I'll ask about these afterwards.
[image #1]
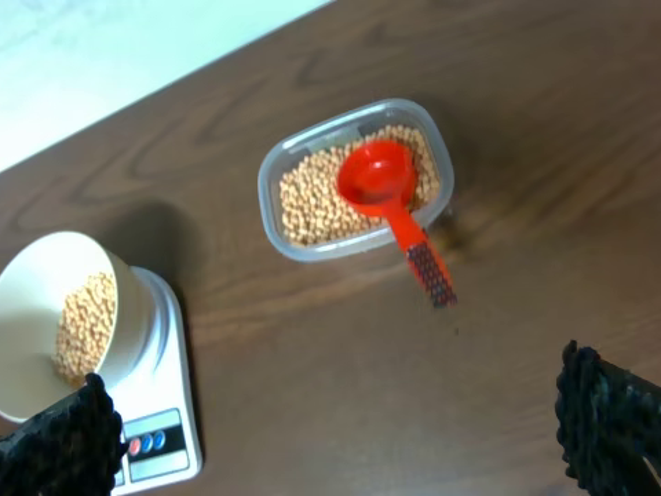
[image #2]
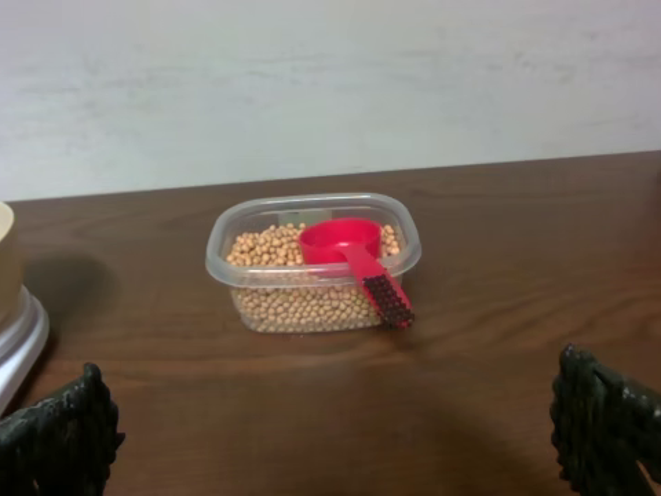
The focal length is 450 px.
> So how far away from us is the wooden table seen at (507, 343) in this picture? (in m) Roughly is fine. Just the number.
0.34
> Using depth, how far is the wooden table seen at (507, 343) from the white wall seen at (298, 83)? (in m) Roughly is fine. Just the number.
0.39
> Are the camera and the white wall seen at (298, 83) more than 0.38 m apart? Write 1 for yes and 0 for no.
1
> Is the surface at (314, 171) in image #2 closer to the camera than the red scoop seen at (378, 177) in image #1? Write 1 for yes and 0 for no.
0
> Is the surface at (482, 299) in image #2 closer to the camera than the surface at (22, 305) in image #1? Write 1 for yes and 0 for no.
1
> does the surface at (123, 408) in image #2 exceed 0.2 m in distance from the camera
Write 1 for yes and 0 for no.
1
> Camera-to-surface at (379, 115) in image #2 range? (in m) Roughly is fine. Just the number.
0.59
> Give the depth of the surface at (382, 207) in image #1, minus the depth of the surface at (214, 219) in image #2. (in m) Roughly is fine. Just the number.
-0.18
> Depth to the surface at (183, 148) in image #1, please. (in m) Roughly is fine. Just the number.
0.54
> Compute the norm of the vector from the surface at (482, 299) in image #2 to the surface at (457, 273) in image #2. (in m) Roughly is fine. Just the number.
0.04
